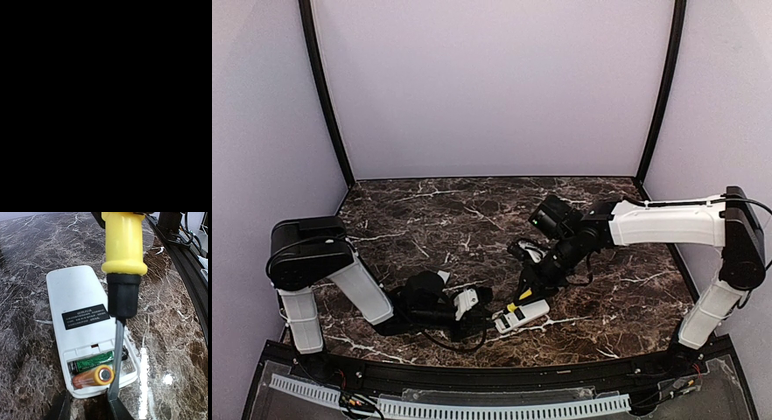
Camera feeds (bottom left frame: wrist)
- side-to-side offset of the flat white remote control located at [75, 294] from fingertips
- left by 1.1 cm
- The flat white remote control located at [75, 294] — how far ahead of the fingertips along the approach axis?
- 6.9 cm
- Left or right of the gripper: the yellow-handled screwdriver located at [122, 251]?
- right
